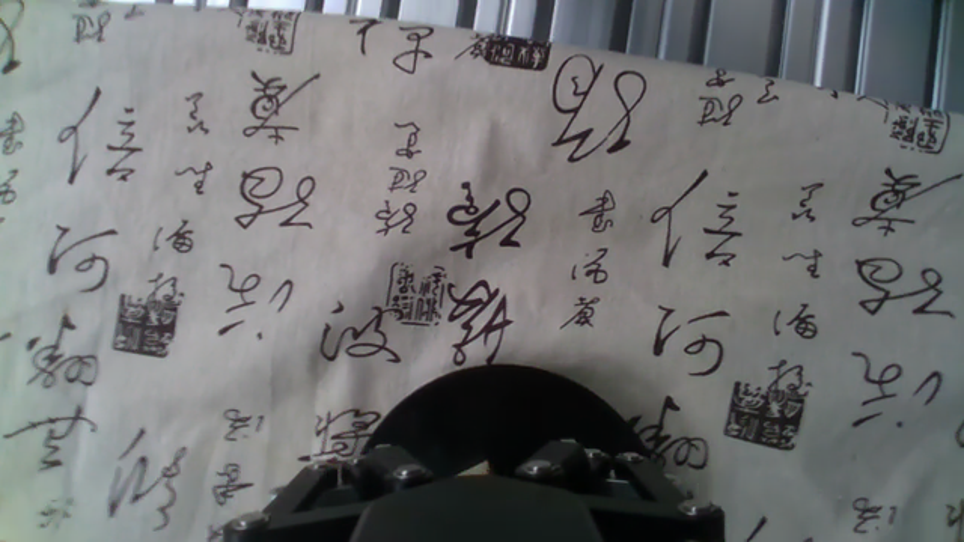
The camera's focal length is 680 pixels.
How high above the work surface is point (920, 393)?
0.0 centimeters.
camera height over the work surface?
33.3 centimeters.
